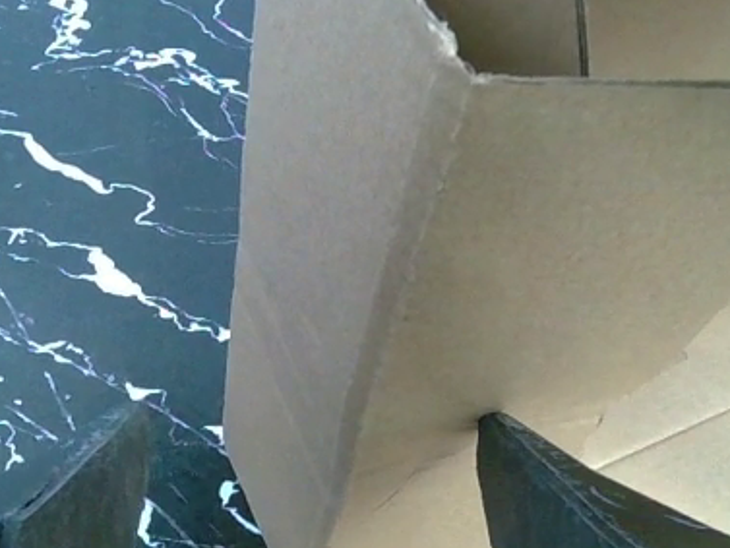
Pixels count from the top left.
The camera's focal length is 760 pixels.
Q1. What depth does the camera see the point at (618, 264) at? (Unit: cm) No need to be exact. Return JSON.
A1. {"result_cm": 12}

Q2. How much distance separates the camera from the point at (264, 425)? (Unit: cm) No need to be exact. Return JSON.
A2. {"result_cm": 19}

Q3. Could you estimate how far the point at (299, 266) is from the camera? (Unit: cm) No need to be exact. Return JSON.
A3. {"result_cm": 14}

Q4. How far away does the point at (86, 270) sit from the point where this was shot? (Unit: cm) No need to be exact. Return JSON.
A4. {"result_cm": 28}

Q5. Estimate the true distance between the point at (432, 59) and the point at (618, 264). (Unit: cm) No need to be exact. Return JSON.
A5. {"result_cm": 5}

